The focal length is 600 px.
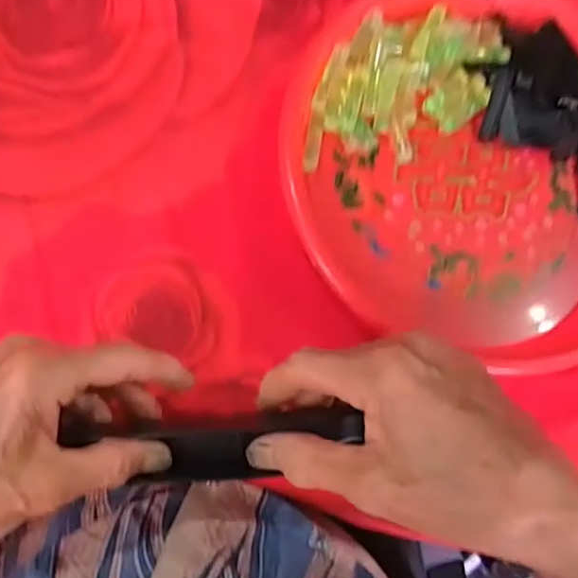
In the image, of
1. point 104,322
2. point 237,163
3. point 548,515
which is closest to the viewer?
point 548,515

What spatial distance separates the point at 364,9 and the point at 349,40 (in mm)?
20

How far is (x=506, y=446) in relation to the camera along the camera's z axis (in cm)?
22.1

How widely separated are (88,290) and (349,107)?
0.197 meters

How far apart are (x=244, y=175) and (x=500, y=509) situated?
245 mm

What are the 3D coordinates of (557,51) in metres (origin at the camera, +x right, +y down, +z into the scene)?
(0.167, -0.148, 0.438)

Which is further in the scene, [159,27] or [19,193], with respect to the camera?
[159,27]

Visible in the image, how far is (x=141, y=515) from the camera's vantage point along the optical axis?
0.316 metres

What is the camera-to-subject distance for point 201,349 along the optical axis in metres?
0.349

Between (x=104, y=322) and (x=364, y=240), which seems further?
(x=364, y=240)

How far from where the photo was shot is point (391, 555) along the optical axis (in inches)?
16.66

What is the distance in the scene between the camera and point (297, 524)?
1.150 ft

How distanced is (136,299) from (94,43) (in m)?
0.167

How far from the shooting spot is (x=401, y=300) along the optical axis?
0.386 meters

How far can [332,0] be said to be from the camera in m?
0.423

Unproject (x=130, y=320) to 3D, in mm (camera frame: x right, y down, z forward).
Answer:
(-94, 18, 346)

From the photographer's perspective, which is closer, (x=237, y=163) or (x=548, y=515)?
(x=548, y=515)

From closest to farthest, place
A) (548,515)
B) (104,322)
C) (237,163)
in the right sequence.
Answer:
1. (548,515)
2. (104,322)
3. (237,163)

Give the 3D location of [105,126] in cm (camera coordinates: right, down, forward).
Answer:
(-11.4, -10.0, 37.6)

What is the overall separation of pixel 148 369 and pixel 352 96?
0.750ft

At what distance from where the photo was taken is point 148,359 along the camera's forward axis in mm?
260

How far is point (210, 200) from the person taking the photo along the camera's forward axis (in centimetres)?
37.6

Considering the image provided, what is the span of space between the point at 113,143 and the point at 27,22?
9.5 centimetres
